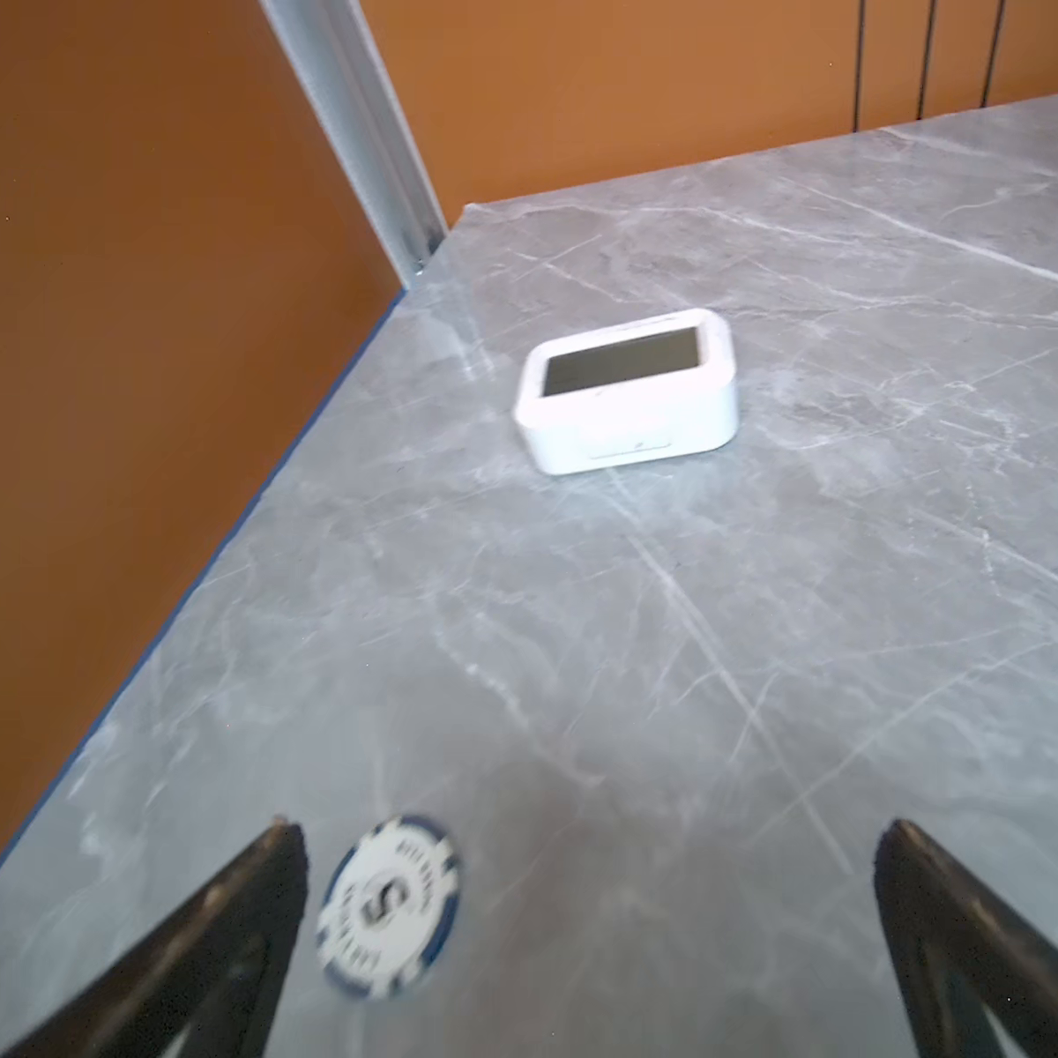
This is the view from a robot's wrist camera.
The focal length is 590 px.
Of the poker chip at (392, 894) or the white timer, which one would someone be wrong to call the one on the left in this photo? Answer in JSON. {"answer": "the white timer"}
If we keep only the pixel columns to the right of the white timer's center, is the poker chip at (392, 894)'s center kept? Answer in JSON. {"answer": "no"}
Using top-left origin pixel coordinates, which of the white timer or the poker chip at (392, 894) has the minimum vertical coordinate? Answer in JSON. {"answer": "the white timer"}
